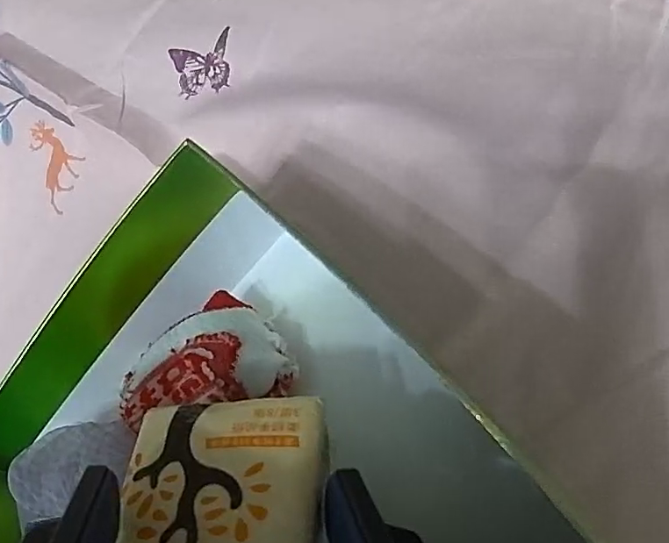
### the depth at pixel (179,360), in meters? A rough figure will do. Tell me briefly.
From the lens, pixel (179,360) is about 0.19 meters away.

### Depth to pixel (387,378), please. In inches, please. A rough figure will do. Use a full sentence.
Seen from the camera, pixel (387,378) lies at a depth of 8 inches.

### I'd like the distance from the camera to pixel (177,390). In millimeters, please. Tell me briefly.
Pixel (177,390) lies at roughly 186 millimeters from the camera.

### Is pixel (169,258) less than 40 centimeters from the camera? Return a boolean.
True

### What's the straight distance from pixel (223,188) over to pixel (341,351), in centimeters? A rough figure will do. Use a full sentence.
Taking depth into account, pixel (223,188) and pixel (341,351) are 9 centimeters apart.

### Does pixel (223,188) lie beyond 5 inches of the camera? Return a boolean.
True

